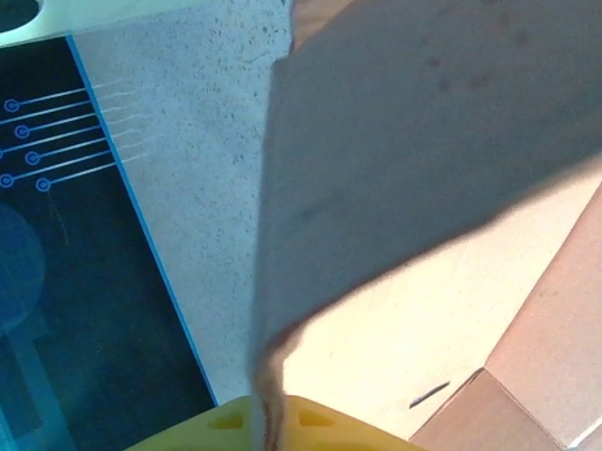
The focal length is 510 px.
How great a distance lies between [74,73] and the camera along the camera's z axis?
26.50 inches

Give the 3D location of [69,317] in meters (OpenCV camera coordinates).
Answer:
(-0.289, 0.115, 0.613)

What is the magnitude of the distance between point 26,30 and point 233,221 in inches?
7.34

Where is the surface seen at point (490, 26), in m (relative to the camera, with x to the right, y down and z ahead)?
(0.025, -0.026, 0.069)

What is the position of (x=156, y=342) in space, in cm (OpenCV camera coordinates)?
(-19.0, 15.4, 65.6)

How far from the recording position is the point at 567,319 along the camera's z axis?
0.544 feet

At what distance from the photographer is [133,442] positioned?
0.62m

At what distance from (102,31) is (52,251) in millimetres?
283

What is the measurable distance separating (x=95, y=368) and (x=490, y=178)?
2.134ft

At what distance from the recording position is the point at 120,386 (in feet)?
2.05

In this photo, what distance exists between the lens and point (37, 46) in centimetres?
65.7

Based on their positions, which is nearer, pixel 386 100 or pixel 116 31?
pixel 386 100

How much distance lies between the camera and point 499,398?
0.20 metres

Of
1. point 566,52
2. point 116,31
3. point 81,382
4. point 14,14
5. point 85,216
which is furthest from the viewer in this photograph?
point 85,216

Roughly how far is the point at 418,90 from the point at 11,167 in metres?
0.67

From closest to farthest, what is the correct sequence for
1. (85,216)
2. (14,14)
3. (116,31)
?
(14,14) → (116,31) → (85,216)

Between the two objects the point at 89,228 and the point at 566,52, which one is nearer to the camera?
the point at 566,52

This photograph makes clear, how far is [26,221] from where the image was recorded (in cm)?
61.1

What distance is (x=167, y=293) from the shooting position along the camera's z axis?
0.67m

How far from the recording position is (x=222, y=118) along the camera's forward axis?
0.32 meters

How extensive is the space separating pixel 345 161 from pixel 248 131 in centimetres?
23.9

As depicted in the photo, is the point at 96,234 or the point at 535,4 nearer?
the point at 535,4

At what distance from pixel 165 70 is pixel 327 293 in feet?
1.18
